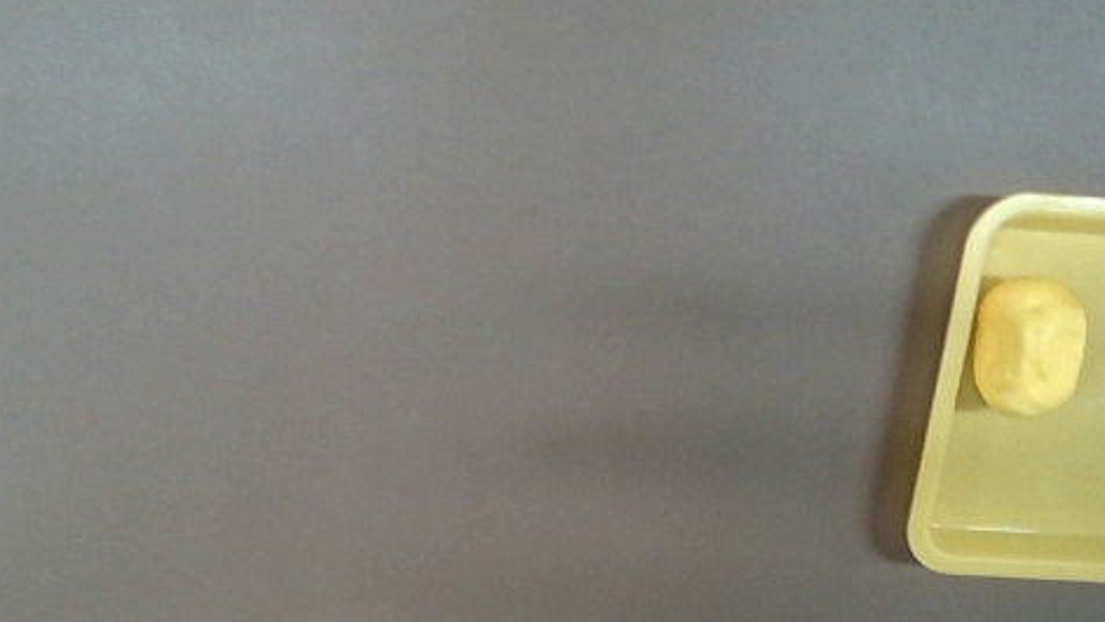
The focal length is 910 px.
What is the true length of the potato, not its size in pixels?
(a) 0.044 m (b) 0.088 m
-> (b)
